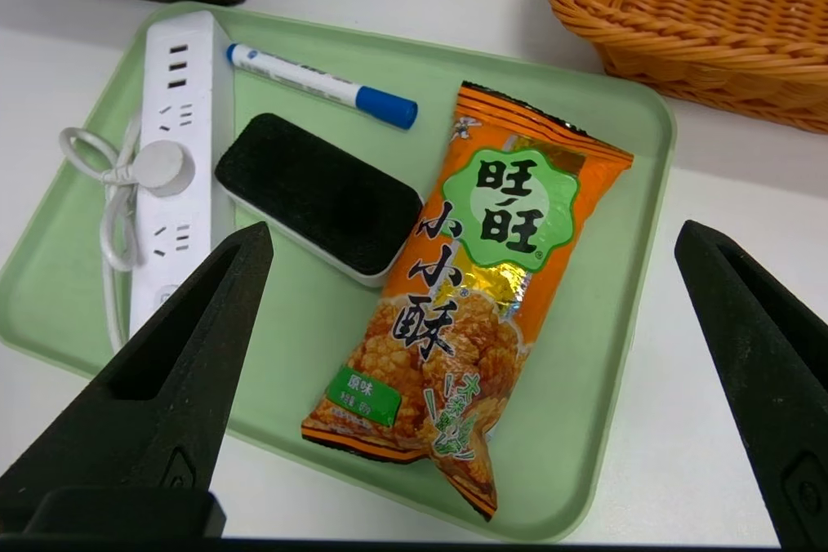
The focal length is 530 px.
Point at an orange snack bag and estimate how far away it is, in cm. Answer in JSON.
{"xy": [455, 314], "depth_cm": 24.6}
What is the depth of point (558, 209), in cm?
26.7
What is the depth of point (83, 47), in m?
0.408
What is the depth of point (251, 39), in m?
0.382
